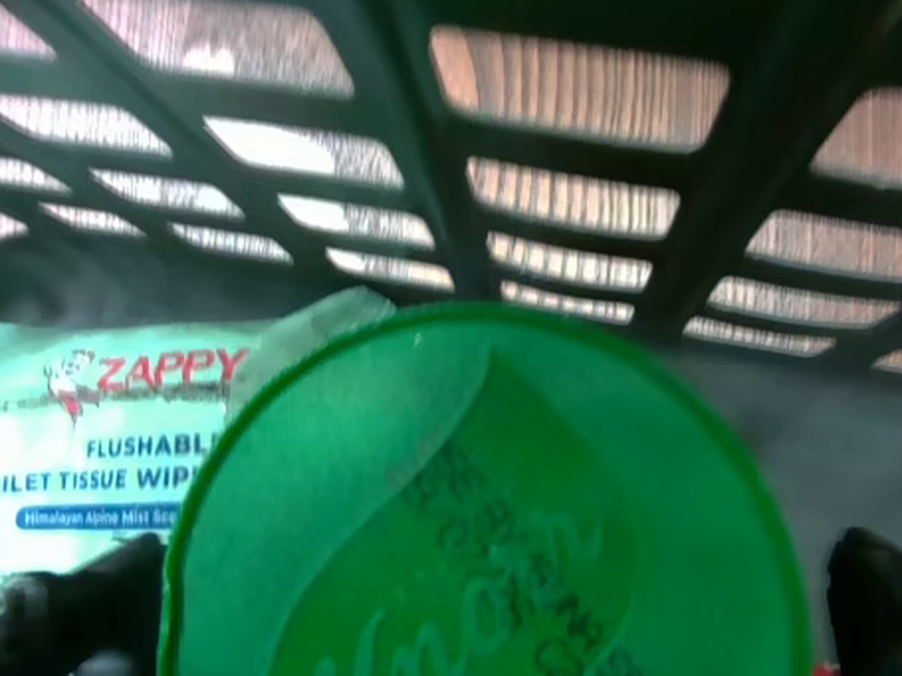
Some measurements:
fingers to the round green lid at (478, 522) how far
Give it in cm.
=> 3.3 cm
